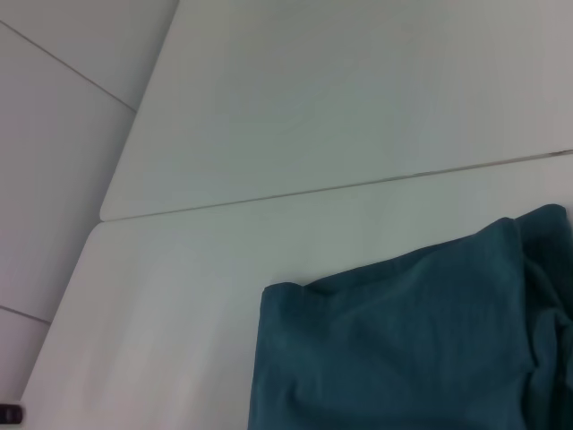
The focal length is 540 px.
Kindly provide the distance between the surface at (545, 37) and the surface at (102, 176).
70.2 cm.
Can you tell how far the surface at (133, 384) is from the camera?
60.5 cm.
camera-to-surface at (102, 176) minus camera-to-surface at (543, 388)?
59.1 cm.
